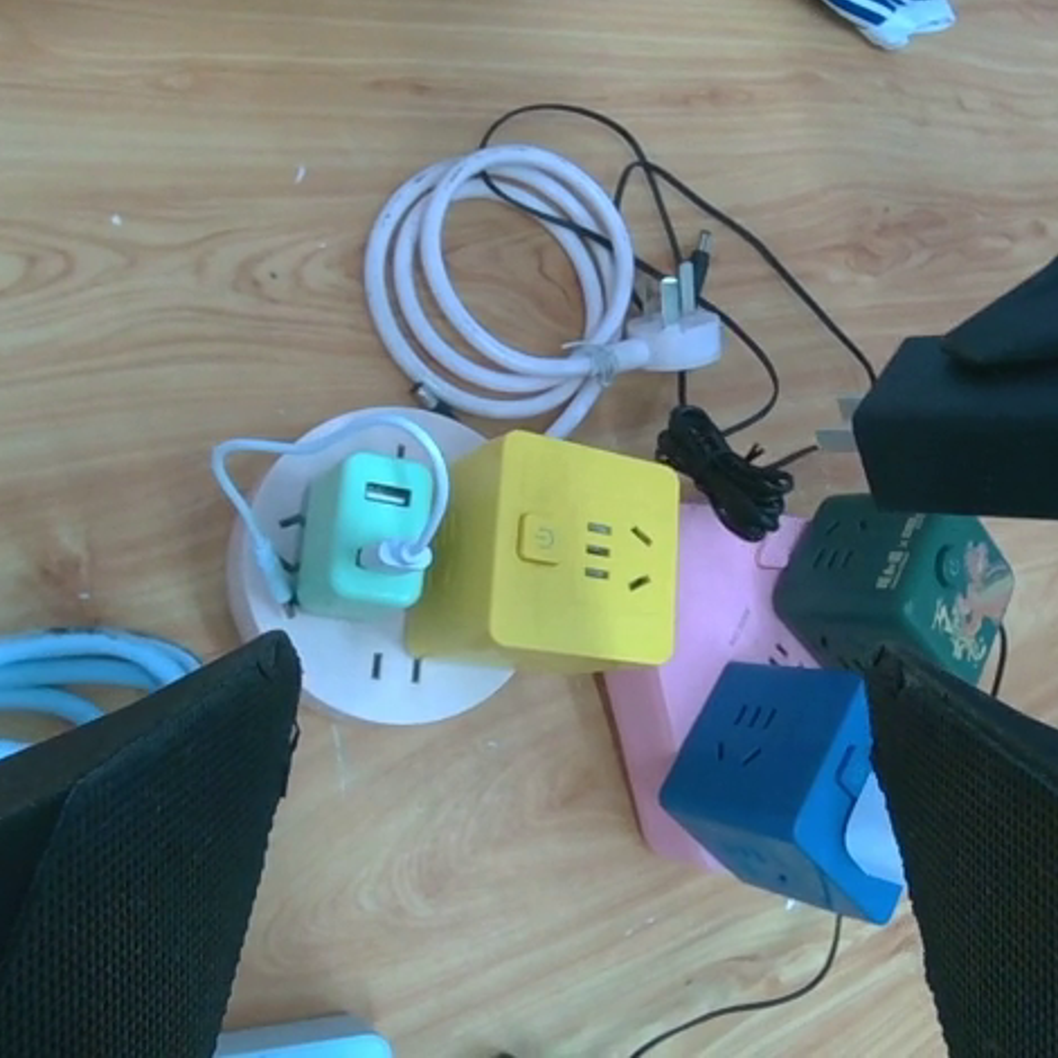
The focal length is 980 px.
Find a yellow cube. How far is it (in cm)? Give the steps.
Position in the image: (552, 552)
Edge pixels: (436, 540), (673, 567)
Size in the image = √((673 - 436)² + (567 - 540)²) = 239 px
True size ≈ 6.8 cm
Distance from the camera = focal length · true size / size in the image = 980 · 6.8 / 239 = 27.9 cm
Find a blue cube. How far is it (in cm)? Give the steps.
Position in the image: (770, 775)
Edge pixels: (766, 887), (838, 671)
Size in the image = √((838 - 766)² + (887 - 671)²) = 228 px
True size ≈ 7.5 cm
Distance from the camera = focal length · true size / size in the image = 980 · 7.5 / 228 = 32.2 cm
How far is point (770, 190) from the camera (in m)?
0.448
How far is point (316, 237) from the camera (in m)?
0.338
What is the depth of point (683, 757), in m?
0.325
